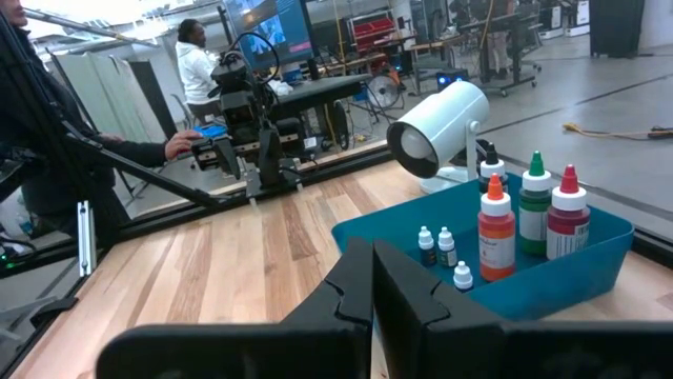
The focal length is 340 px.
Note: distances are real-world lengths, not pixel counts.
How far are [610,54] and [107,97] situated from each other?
6.074 metres

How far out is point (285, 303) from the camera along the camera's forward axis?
1.386 ft

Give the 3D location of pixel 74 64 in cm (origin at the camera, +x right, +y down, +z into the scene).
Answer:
(-279.3, -134.5, 357.7)

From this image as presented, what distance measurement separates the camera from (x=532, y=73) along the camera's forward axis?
4.240m

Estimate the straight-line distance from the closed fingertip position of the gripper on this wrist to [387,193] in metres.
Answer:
0.549

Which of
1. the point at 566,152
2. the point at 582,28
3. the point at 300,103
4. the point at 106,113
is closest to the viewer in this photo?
the point at 300,103

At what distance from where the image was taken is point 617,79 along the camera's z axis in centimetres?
376.9

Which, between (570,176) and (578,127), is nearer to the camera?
(570,176)

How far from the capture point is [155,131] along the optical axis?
14.612ft

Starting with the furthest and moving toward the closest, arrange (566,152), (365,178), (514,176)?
1. (566,152)
2. (365,178)
3. (514,176)

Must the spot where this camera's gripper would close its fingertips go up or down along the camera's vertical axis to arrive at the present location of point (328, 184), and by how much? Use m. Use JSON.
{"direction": "up", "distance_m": 0.034}

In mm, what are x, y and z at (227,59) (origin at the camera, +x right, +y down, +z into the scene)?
(-198, -239, 614)

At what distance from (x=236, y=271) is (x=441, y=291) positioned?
0.494m

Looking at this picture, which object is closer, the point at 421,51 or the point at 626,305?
the point at 626,305

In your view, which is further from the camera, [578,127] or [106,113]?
[106,113]

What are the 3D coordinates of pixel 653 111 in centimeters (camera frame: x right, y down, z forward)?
(281.8, -71.6, 300.5)

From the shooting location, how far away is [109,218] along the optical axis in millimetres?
716

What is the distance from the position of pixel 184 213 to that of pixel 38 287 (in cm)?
196.7

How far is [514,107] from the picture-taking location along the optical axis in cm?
381.0

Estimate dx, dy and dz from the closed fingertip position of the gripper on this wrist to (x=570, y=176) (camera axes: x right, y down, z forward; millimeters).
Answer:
(208, -33, 207)

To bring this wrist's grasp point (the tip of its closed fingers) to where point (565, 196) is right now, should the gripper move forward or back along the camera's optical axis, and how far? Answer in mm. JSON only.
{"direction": "forward", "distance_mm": 209}

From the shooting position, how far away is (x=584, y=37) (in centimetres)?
412.0

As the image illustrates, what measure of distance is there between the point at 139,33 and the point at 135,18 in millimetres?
152

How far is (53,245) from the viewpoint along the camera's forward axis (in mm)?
735

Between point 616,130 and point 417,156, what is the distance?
10.577 feet

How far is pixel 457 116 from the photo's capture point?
21.36 inches

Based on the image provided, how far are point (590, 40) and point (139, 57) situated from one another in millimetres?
5549
